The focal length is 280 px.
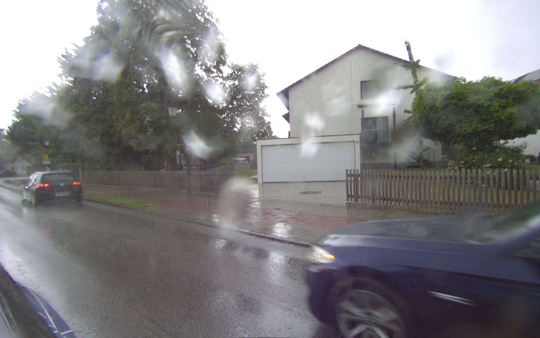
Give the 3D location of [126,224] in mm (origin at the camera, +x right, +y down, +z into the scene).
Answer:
(-10449, 4142, 21108)

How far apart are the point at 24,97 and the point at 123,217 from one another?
43.0m

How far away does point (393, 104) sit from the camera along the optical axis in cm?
2089

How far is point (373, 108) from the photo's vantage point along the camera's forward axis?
21.3 m

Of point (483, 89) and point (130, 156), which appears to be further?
point (130, 156)

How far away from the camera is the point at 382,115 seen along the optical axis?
69.4 ft

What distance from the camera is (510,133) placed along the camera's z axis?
30.1 feet

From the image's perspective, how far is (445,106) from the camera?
988cm

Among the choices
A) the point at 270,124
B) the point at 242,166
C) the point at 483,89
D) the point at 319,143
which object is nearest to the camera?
the point at 483,89

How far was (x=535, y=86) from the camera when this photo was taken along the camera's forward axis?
869cm

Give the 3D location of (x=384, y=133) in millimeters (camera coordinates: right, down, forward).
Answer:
(8965, -2572, 21274)

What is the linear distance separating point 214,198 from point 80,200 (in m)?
5.54

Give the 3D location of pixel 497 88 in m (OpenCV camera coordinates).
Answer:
(7.65, -2.54, 9.26)

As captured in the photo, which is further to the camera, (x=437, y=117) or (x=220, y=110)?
(x=220, y=110)

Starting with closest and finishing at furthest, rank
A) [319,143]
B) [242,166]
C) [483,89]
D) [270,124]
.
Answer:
[483,89] < [319,143] < [270,124] < [242,166]

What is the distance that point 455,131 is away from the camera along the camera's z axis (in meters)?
10.6

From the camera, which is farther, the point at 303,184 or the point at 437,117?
the point at 303,184

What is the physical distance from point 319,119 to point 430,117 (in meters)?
11.9

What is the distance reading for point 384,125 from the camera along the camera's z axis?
21.3 m

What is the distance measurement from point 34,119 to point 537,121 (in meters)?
50.1

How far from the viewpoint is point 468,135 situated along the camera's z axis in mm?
10166

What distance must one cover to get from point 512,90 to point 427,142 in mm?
12314

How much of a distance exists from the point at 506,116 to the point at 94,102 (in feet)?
87.4
